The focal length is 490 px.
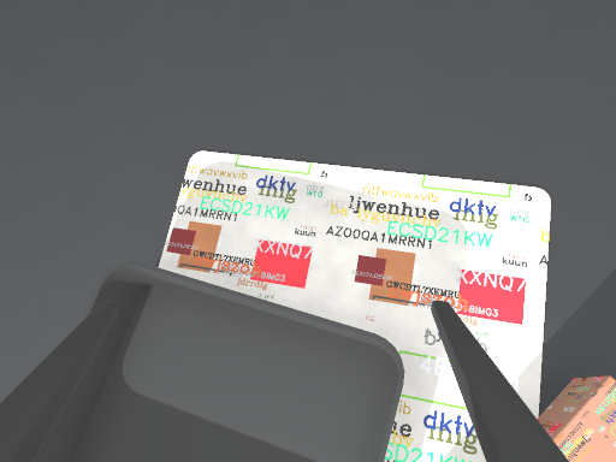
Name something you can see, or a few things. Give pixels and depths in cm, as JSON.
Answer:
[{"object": "bin", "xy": [224, 380], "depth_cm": 43.4}]

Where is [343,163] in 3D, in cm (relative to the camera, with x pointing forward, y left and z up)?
(48.6, -3.6, 6.8)

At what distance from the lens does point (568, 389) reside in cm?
37.9

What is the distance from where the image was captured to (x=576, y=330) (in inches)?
15.87

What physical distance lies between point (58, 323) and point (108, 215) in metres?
0.118

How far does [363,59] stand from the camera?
0.519 meters

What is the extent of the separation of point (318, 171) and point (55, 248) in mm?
287

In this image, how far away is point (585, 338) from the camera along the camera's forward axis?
1.313ft

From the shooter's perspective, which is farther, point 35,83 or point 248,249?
point 35,83

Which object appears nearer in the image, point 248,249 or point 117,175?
point 248,249

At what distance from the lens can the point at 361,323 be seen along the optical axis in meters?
0.432

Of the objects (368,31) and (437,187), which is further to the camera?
(368,31)

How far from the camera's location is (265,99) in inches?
20.65

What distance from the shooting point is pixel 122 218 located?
0.508 metres

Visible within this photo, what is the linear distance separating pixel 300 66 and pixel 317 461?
392mm

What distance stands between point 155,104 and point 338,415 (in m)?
0.384

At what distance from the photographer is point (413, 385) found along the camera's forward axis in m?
0.409

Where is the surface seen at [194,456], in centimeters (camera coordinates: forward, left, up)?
(41.8, 9.8, -19.4)
